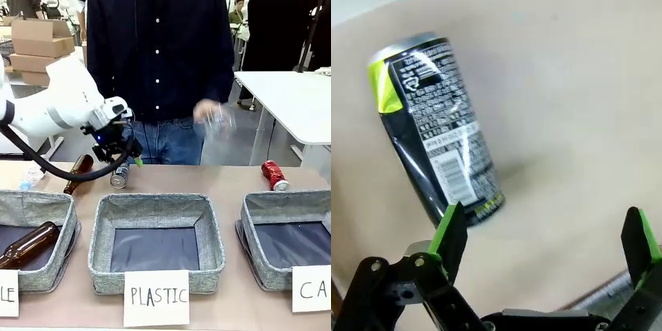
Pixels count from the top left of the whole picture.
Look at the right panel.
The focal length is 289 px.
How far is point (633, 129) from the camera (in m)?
0.245
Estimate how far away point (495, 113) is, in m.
0.206
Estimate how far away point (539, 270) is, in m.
0.246
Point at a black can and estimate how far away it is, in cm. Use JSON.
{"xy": [438, 136], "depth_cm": 15.0}
